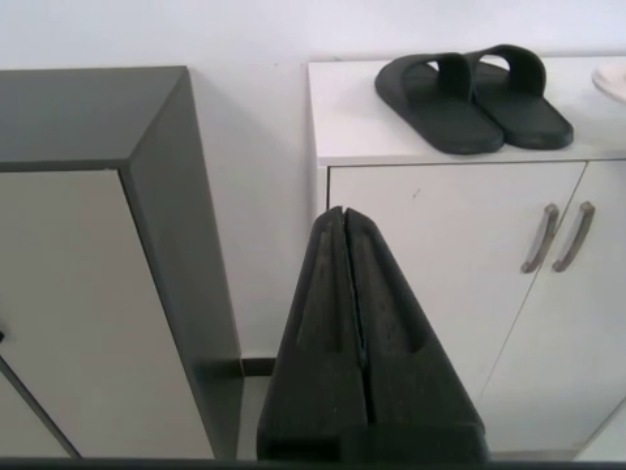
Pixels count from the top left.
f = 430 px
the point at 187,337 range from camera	59.2cm
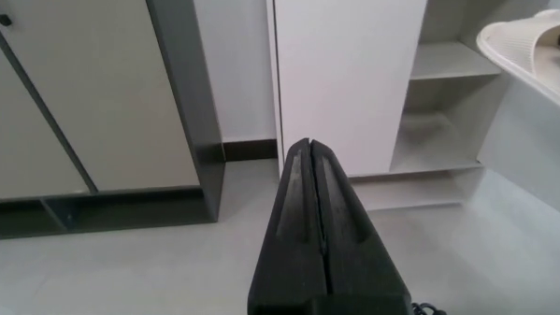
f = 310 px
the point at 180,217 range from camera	82.8cm
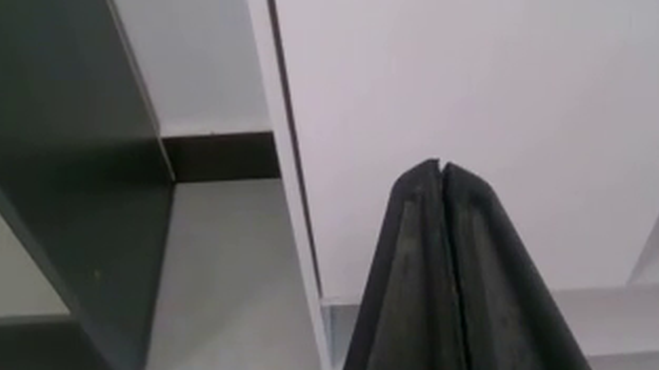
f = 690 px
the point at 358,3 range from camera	34.7cm
